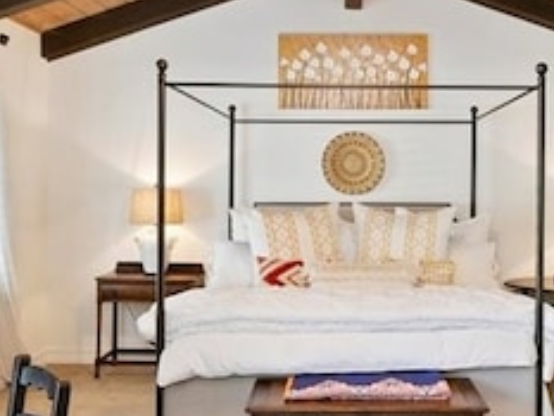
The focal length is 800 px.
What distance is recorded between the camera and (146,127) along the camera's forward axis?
251 inches

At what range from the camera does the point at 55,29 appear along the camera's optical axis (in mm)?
6279

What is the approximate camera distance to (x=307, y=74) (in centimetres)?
632

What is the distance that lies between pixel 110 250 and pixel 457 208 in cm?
274

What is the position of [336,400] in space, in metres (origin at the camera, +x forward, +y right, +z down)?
(3.57, 0.27, 0.85)

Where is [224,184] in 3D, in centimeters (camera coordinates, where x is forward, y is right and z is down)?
(636, -39, -19)

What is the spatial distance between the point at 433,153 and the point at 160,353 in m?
3.01

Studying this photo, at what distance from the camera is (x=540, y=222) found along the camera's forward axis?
393cm

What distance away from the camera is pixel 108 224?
6.45 m

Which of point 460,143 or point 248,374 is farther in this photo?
point 460,143

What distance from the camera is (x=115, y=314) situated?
244 inches

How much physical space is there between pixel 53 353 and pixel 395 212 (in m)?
2.93

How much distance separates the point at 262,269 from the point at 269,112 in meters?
1.66

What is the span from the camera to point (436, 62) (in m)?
6.22

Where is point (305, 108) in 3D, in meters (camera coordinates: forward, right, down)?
(6.29, 0.24, -0.79)

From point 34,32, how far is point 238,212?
212cm

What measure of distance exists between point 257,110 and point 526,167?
216 cm

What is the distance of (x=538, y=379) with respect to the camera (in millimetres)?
3881

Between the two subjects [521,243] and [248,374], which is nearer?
[248,374]

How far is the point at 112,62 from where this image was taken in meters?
6.41

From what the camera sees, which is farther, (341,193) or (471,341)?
(341,193)
